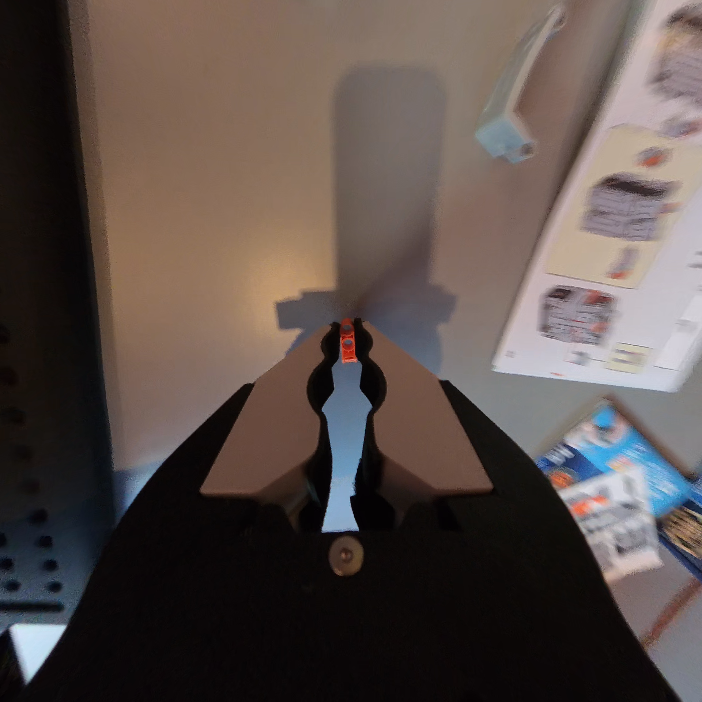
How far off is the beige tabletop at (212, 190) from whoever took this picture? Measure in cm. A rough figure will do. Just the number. 13
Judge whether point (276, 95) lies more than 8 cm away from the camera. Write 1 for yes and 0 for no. 1
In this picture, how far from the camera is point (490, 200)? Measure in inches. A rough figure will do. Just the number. 6
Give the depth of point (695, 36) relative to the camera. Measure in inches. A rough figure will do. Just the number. 5
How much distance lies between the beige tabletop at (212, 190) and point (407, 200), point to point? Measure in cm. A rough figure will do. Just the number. 9
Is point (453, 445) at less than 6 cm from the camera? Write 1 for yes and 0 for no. 0
